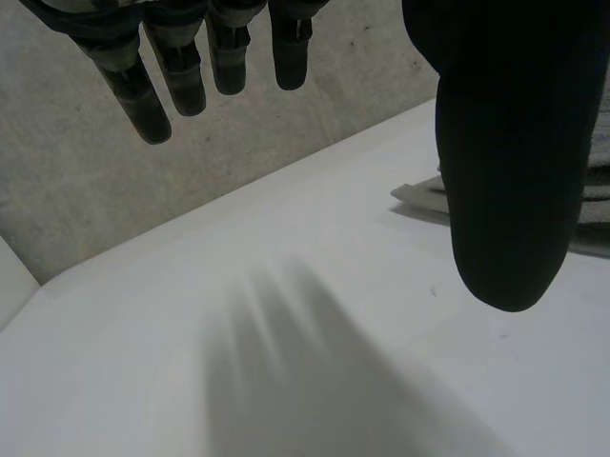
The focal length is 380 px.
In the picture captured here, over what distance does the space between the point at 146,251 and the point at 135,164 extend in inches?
6.68

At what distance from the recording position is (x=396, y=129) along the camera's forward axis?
0.63 metres

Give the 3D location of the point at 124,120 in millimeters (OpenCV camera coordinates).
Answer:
(-292, -179, 598)

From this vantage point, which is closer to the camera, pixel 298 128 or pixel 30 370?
pixel 30 370

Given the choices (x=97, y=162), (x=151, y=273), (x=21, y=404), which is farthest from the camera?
(x=97, y=162)

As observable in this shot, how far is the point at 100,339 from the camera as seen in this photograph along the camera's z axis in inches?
13.48

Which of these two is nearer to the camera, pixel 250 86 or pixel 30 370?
pixel 30 370

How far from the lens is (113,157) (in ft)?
1.99

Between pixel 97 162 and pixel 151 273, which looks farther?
pixel 97 162

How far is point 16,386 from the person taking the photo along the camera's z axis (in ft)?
1.07

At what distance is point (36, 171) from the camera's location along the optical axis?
0.58 meters

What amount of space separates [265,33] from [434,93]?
13.79 inches

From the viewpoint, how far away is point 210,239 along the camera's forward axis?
482 millimetres

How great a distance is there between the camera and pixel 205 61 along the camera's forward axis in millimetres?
608

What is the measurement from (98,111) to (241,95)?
22.8cm

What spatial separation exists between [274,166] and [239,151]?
6.9cm

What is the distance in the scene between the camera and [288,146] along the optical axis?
68.9 centimetres

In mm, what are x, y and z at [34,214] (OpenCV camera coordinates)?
(-436, -27, 596)

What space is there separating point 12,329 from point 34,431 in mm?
269

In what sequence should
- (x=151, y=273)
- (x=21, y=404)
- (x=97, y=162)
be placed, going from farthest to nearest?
(x=97, y=162), (x=151, y=273), (x=21, y=404)

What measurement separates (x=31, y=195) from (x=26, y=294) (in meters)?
0.16

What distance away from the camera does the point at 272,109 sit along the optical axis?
0.66m

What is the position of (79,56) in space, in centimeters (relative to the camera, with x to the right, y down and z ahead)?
(-34.0, -26.4, 55.7)
